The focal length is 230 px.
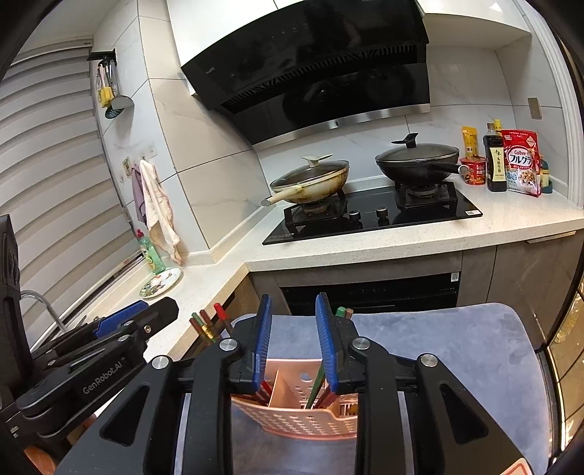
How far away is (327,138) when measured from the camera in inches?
39.70

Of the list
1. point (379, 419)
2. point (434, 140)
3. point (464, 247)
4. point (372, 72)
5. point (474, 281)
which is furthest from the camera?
point (434, 140)

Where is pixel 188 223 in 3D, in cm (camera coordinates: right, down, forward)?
(-38.1, -8.2, 75.9)

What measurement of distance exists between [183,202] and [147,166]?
0.705 ft

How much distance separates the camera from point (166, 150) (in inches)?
25.10

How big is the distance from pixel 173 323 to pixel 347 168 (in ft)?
2.534

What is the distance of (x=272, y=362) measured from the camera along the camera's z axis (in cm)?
25.2

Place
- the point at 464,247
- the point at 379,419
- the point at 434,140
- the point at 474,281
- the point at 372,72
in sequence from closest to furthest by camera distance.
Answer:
the point at 379,419
the point at 464,247
the point at 474,281
the point at 372,72
the point at 434,140

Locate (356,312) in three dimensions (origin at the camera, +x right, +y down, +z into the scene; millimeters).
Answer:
(209, 224, 715)

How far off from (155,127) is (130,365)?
816mm

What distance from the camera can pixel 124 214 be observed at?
2.841ft

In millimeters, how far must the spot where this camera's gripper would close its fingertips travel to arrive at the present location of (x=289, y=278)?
602

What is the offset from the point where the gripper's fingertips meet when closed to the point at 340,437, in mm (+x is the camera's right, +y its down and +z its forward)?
(67, 239, 102)

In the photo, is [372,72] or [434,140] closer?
[372,72]

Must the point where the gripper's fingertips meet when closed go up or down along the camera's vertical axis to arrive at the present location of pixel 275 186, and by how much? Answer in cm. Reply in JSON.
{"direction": "up", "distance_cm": 26.2}

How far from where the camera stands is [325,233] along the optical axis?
2.408ft

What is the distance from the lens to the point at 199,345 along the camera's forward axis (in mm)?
514

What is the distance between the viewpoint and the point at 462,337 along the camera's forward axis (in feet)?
0.998

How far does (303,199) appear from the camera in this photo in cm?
79.9

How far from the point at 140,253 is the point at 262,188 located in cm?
72.6

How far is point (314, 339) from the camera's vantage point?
43.7cm

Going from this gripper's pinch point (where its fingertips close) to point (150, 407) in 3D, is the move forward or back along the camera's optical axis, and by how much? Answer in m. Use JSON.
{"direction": "back", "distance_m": 0.084}

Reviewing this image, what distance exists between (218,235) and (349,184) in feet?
2.182

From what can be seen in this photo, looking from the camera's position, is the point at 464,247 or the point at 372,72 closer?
the point at 464,247

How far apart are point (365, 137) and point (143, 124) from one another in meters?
0.957

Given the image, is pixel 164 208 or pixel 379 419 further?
pixel 164 208

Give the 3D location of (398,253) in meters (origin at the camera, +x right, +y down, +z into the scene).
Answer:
(0.275, 0.021, 0.552)
